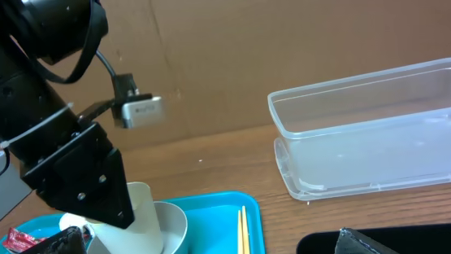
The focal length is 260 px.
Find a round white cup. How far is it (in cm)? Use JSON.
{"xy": [134, 244], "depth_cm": 29.2}
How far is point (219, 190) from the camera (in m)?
0.44
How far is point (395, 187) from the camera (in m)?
0.35
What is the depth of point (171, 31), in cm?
54.5
